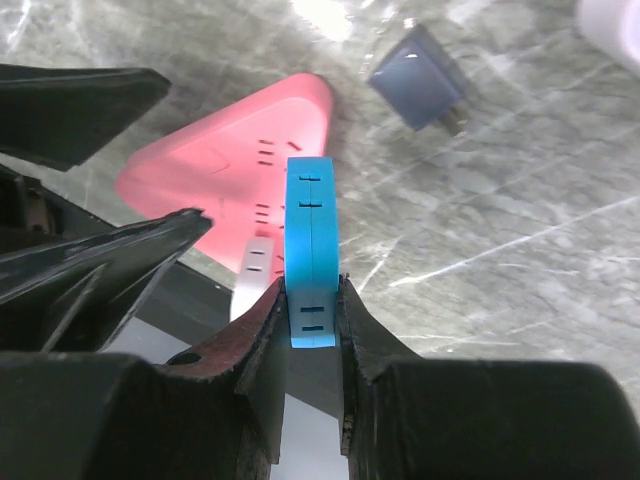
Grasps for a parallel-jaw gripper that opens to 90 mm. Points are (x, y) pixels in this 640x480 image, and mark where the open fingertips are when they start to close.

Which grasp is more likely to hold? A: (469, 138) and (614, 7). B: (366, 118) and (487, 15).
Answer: B

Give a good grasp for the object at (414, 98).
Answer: [[381, 105], [465, 33]]

